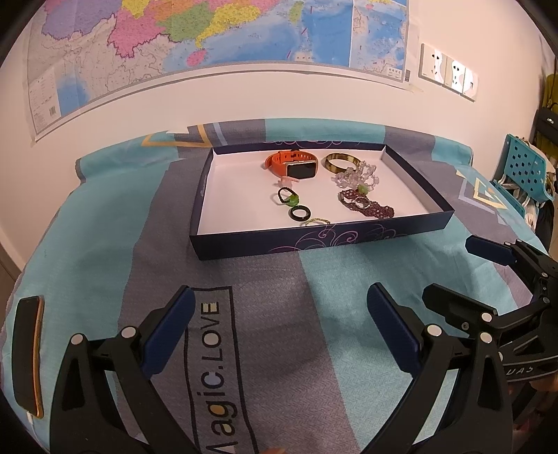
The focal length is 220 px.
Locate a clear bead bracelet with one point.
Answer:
[356,178]

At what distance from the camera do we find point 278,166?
274 mm

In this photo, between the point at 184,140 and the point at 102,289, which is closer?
the point at 102,289

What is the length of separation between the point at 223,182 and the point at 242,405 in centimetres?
25.2

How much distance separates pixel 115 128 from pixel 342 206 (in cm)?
45.1

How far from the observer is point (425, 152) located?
42.6 centimetres

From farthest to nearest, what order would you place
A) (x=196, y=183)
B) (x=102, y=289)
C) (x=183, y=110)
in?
(x=183, y=110), (x=196, y=183), (x=102, y=289)

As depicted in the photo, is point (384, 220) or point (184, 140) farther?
point (184, 140)

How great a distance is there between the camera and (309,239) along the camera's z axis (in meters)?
0.186

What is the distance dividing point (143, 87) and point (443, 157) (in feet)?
2.347

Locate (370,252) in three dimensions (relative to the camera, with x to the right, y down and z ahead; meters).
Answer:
(0.089, 0.027, 0.197)

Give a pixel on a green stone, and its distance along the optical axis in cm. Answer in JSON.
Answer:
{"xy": [291, 199], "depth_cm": 23.8}

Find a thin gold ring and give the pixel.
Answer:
(317, 219)

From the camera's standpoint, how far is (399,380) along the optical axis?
10.7cm

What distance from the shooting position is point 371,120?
387 millimetres

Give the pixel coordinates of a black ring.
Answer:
[301,213]

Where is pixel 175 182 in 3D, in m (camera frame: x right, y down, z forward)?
(-0.150, -0.062, 0.276)

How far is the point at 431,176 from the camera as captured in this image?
0.318 meters

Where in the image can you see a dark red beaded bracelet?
(368, 206)

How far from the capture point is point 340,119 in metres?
0.383

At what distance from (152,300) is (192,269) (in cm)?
4.8

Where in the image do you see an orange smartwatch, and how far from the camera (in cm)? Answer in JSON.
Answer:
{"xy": [295, 166], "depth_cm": 26.7}

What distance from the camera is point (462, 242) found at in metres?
0.204
